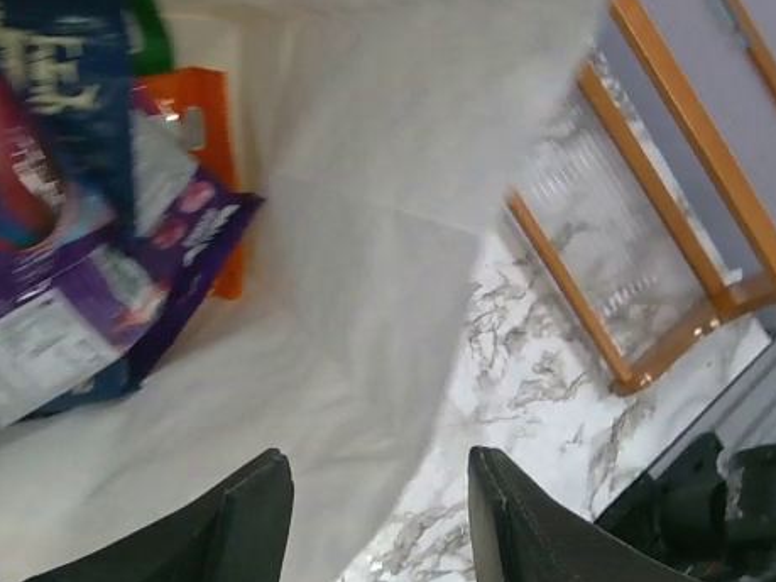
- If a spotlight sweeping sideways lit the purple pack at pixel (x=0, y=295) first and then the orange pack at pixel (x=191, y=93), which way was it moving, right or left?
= right
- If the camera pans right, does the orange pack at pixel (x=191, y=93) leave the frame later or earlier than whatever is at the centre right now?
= earlier
